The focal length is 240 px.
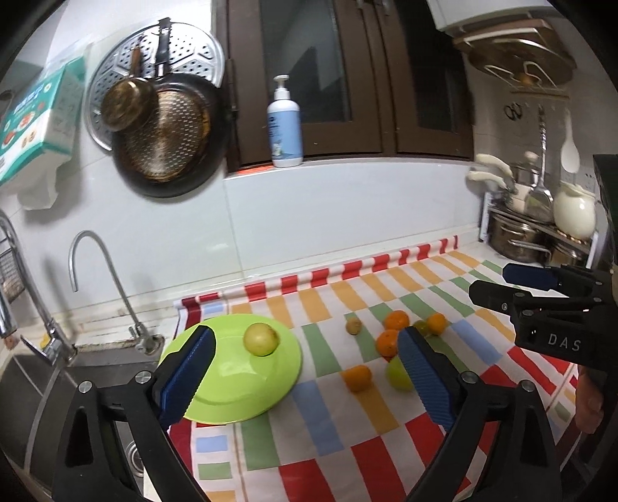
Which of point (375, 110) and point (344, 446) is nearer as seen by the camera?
point (344, 446)

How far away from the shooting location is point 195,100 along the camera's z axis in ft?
0.90

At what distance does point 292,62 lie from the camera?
1.264 ft

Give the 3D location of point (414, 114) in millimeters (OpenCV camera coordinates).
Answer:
(287, -391, 492)

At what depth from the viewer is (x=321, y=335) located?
0.37 metres

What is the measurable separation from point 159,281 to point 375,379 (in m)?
0.44

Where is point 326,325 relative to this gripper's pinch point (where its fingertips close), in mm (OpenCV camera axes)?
(35, 71, 259)

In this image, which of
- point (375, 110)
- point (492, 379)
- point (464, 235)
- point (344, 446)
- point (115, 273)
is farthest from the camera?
point (464, 235)

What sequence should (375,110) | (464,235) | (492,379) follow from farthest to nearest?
(464,235), (375,110), (492,379)

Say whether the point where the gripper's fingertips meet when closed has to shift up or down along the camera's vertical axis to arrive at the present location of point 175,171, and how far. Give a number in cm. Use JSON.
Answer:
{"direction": "up", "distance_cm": 18.1}

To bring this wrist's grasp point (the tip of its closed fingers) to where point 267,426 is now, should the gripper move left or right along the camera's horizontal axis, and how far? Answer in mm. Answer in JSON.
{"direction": "left", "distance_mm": 44}

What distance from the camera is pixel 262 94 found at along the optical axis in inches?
15.49

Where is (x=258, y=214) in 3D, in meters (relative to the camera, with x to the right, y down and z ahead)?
(-0.089, -0.090, 0.432)

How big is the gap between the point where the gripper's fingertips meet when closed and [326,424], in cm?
18.0

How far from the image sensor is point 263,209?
431 millimetres

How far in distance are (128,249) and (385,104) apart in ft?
2.18

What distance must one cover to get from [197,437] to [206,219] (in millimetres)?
357

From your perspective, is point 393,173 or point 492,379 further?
point 393,173

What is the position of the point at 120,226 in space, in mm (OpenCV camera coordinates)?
(-360, -71, 354)

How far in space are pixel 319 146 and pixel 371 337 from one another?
0.40 meters

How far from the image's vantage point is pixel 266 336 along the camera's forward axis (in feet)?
1.04

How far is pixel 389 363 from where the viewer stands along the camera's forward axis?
0.26 m

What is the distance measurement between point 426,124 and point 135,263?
31.02 inches

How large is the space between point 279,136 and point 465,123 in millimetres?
624

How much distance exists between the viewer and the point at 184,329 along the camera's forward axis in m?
0.40

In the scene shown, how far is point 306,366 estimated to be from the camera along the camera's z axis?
1.025 feet

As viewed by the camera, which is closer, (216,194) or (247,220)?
(216,194)
